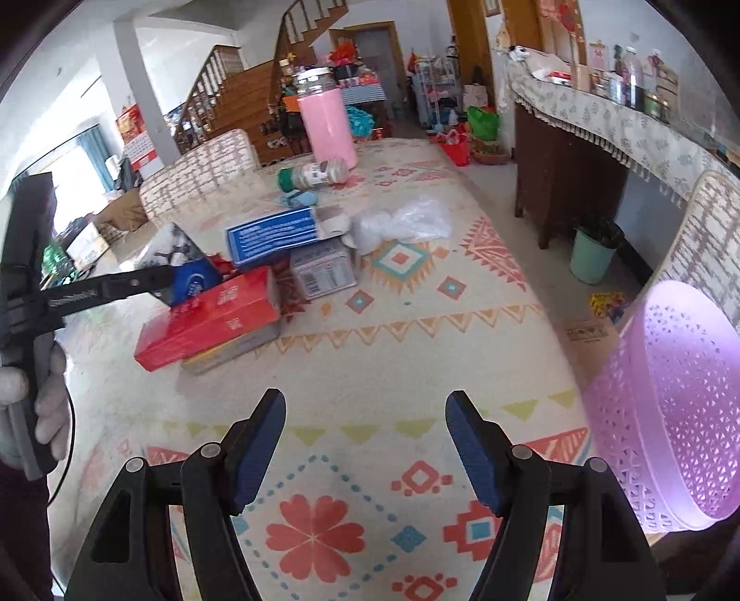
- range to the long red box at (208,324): 17.8 cm
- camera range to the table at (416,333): 18.9 cm
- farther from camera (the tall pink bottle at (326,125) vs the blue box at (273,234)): the tall pink bottle
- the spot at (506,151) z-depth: 214.3 cm
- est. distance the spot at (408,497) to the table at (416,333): 10.5 cm
